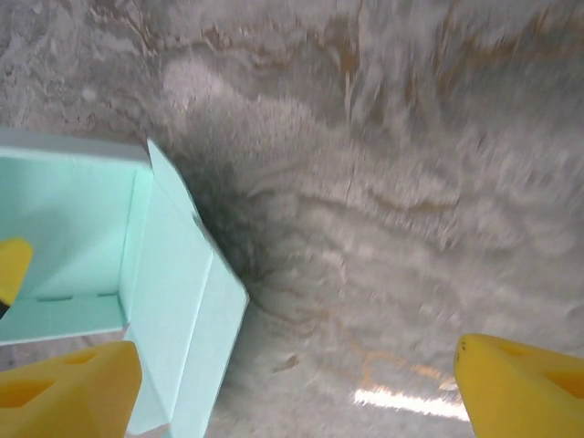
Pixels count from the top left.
Guess how far the box at (173, 292) is from the lens. (Unit: centimetres) A rough figure will do.
Answer:
23 cm
Need depth of the spot at pixel (537, 19) from the camera. (Unit: centimetres) A rough figure will do.
Answer:
12 cm
So how far away from us is the spot at pixel (384, 338) in this picture? (Unit: centimetres) A rough figure will do.
Answer:
17 cm
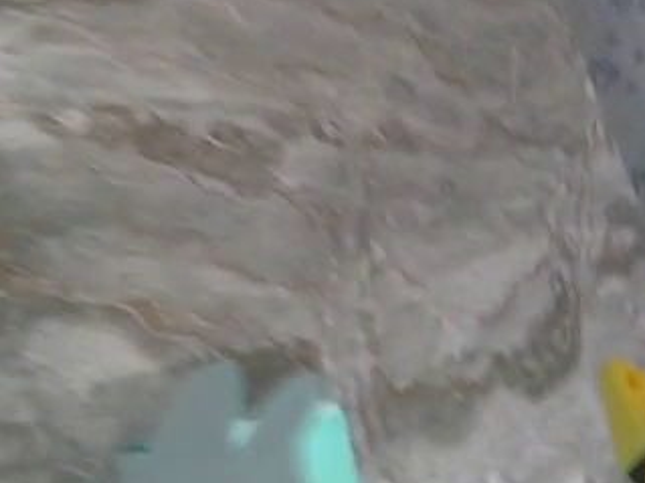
Guess how far the spot at pixel (377, 316) is from the lens. (Unit: centimetres) A rough figure will do.
Answer:
49 cm
Need depth of the spot at pixel (94, 443) from the camera. (Unit: centimetres) A rough figure will do.
Answer:
37 cm
So how far away from us is the spot at pixel (387, 156) in this picture? (Unit: centimetres) A rough figure will do.
Answer:
53 cm
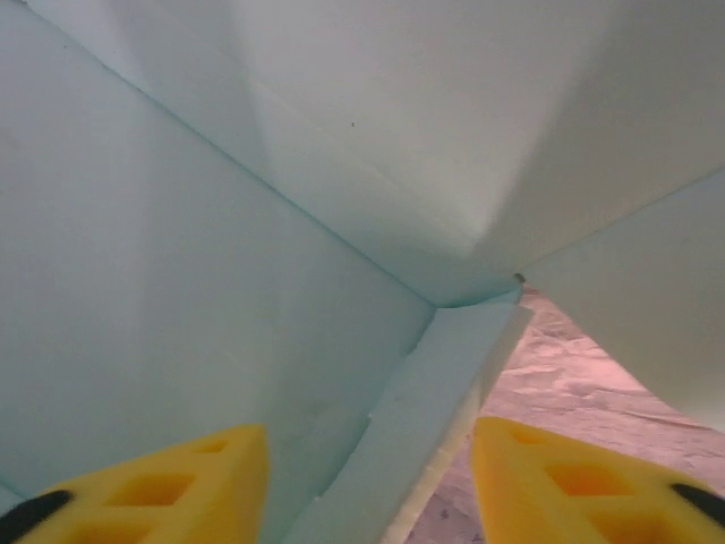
Guess how far the spot at pixel (261, 345) is from the lens. (Unit: centimetres) A rough figure will do.
Answer:
12 cm
Need depth of the spot at pixel (117, 452) from the camera. (Unit: centimetres) A rough figure will do.
Answer:
11 cm
So how far away from us is the box at (227, 227) in this picture? (Unit: centimetres) A rough figure will do.
Answer:
13 cm
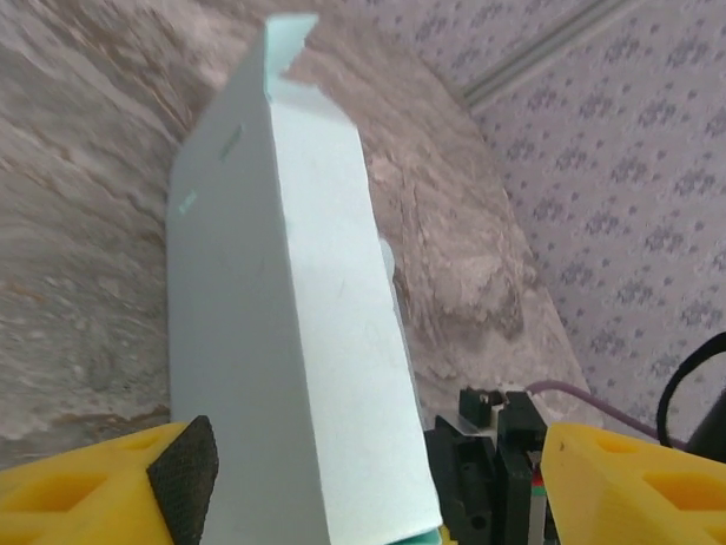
Guess how far the spot at pixel (296, 369) is from the lens. (Unit: centimetres) A rough figure will do.
Answer:
13 cm
Need depth of the marbled counter at (68, 227) from the camera. (Unit: centimetres) A rough figure will do.
Answer:
20 cm
So how far away from us is the spot at pixel (139, 512) in this picture? (Unit: centimetres) A rough figure will do.
Answer:
7 cm
